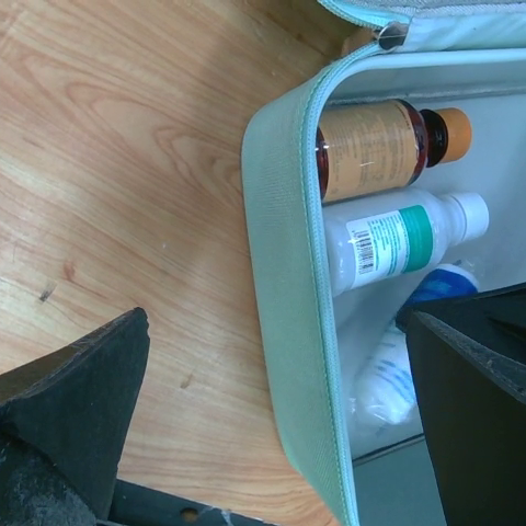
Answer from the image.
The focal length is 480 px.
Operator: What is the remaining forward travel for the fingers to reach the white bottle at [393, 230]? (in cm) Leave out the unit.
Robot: 7.4
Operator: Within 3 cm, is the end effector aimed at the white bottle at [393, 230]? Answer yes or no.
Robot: no
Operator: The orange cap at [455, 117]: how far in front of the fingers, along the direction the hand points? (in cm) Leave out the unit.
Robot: 13.1
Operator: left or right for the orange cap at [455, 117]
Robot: right
